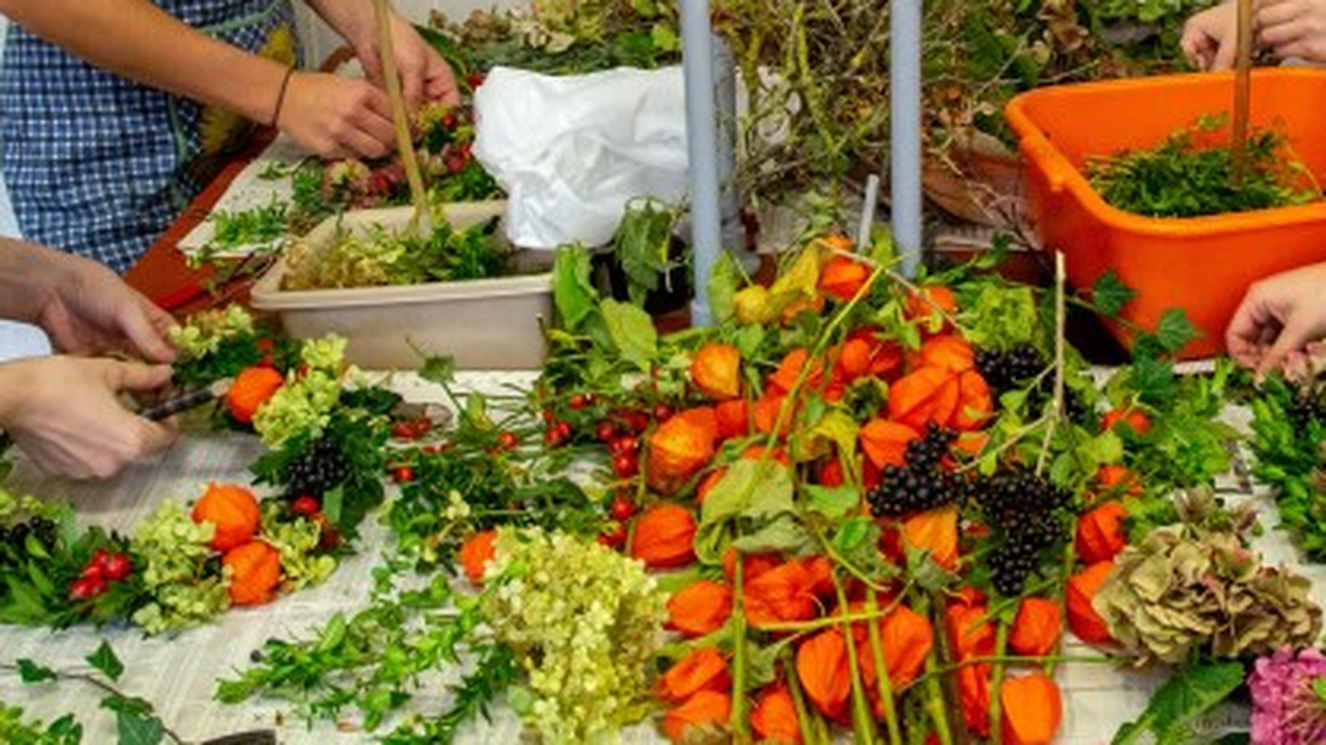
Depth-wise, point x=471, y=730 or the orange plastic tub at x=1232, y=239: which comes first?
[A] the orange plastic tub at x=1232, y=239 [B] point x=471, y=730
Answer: [B] point x=471, y=730
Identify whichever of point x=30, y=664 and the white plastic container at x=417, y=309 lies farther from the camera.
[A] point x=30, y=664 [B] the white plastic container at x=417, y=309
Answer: [B] the white plastic container at x=417, y=309
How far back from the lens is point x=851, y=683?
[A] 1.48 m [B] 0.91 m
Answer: [A] 1.48 m
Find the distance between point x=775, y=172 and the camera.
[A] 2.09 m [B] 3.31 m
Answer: [A] 2.09 m
